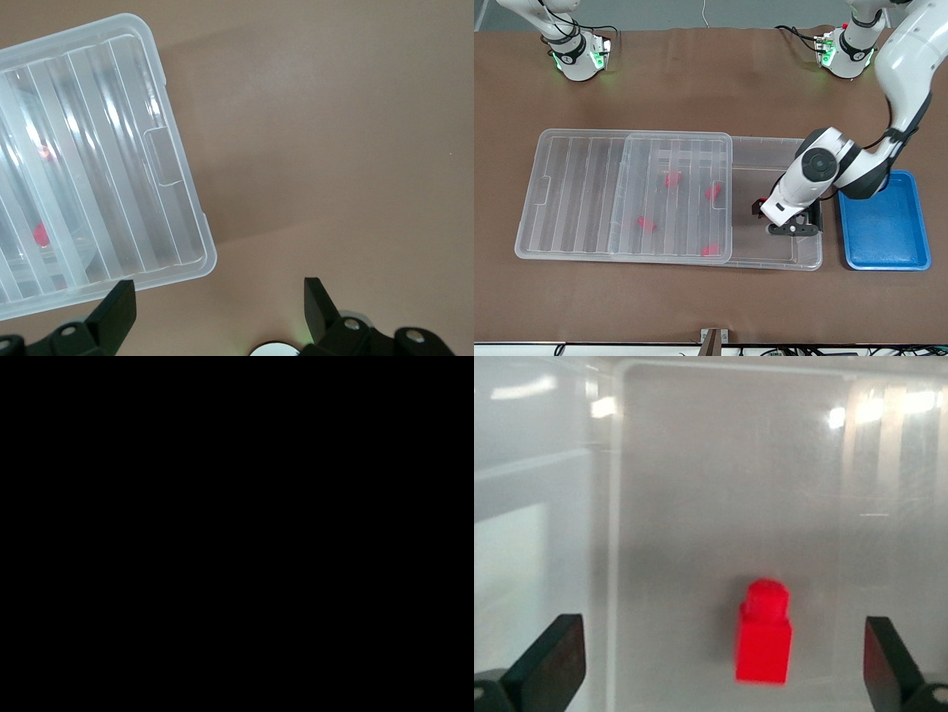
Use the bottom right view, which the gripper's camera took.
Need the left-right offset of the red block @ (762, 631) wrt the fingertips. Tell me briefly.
It comes to 1.5cm right.
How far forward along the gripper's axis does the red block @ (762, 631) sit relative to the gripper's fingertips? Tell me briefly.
Roughly 10.6cm.
